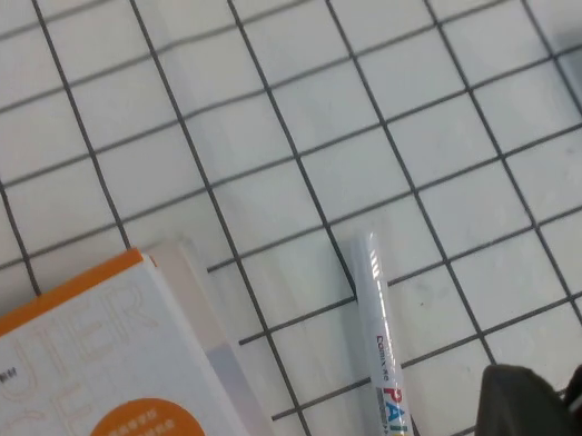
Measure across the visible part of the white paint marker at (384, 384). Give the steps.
True size: about 1.4 cm
Edge pixels: (373, 386), (403, 381)
Apparent size = sqrt((403 - 373)^2 + (386 - 381)^2) = 30 px
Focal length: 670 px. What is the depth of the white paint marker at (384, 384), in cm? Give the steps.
Distance = focal length * true size / apparent size = 670 * 1.4 / 30 = 31.3 cm
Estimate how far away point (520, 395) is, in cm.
10.5
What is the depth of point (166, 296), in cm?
28.5
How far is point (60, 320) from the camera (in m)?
0.282
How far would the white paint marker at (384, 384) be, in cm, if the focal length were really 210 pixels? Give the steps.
Distance = focal length * true size / apparent size = 210 * 1.4 / 30 = 9.8 cm
